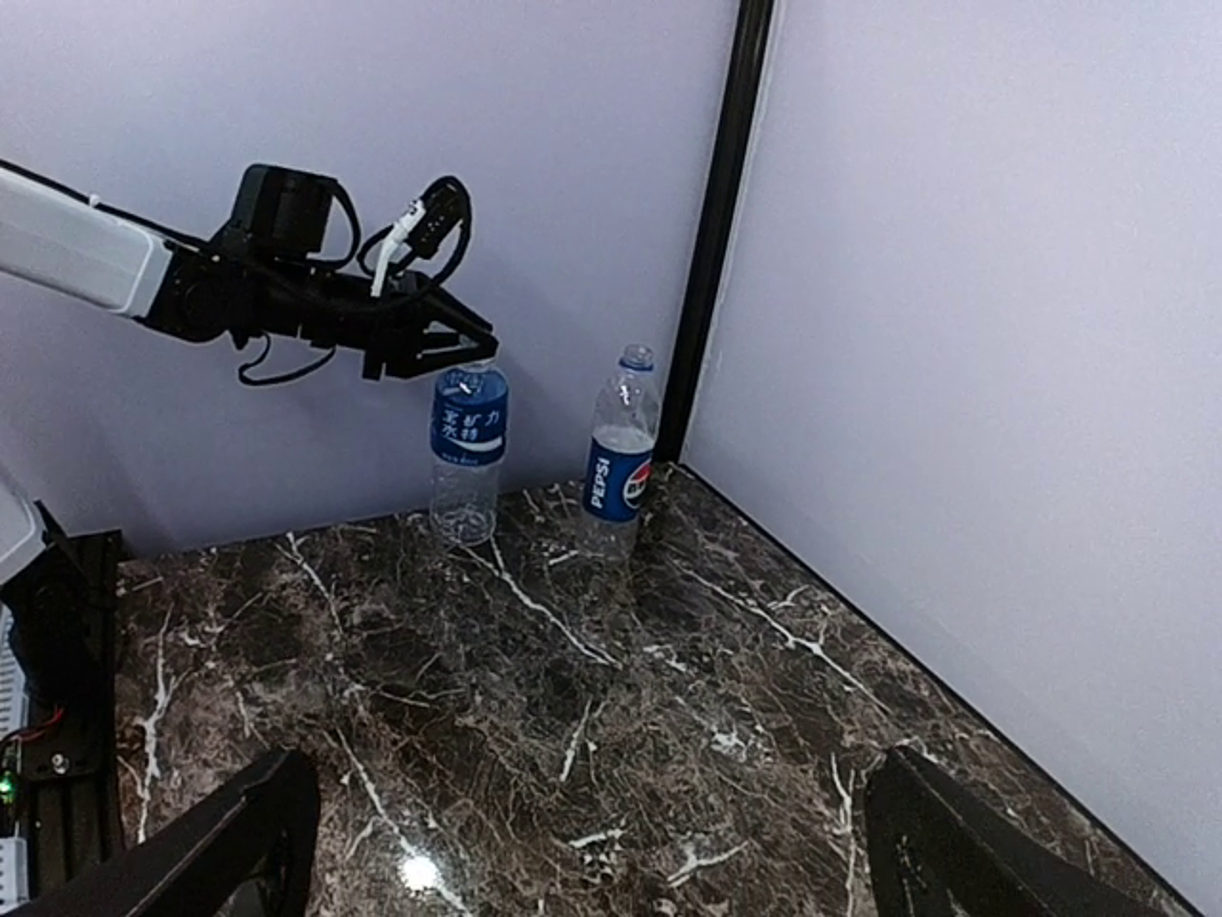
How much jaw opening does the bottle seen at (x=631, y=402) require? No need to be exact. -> about 0.06 m
